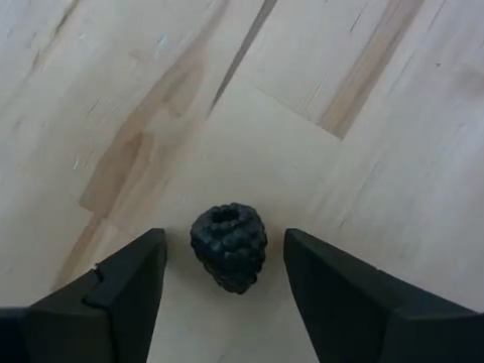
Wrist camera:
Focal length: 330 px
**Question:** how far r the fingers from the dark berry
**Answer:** About 17mm.

